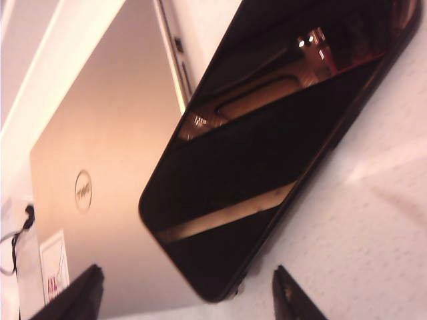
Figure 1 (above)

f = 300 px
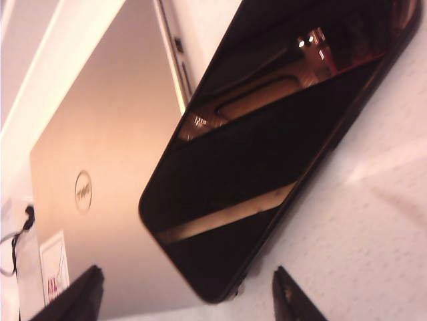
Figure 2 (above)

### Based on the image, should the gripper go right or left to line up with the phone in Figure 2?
right

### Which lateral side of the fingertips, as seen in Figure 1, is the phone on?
right

